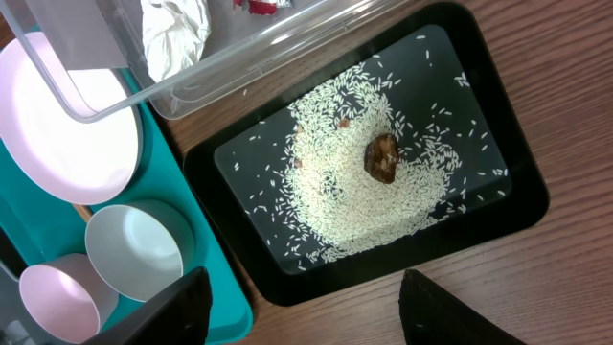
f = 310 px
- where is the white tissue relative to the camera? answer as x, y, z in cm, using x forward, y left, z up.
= (25.1, 10.4, 12.4)
